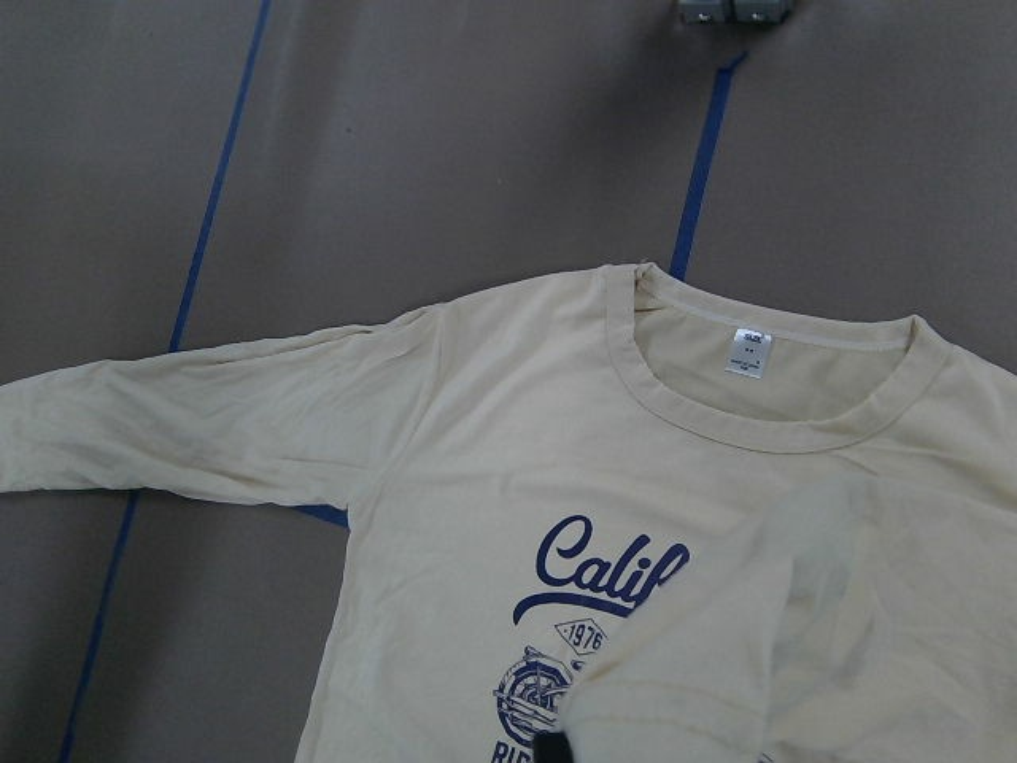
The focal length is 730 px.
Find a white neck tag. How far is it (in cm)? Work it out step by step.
Position in the image: (750, 348)
Endpoints: (744, 373), (754, 330)
Size in pixels = √((754 − 744)² + (373 − 330)²) = 44 px
Real size ≈ 2.6 cm
Distance = focal length × real size / size in pixels = 730 × 2.6 / 44 = 43.1 cm
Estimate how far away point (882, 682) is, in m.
0.376
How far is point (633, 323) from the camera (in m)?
0.456
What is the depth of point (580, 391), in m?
0.467
